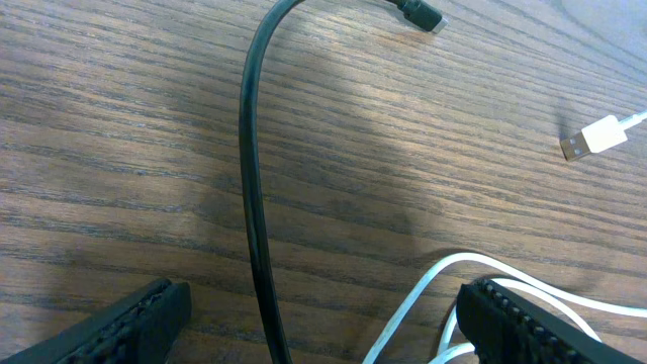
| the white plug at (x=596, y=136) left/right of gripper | Right. |
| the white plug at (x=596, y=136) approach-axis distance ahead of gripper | 9.6 cm. |
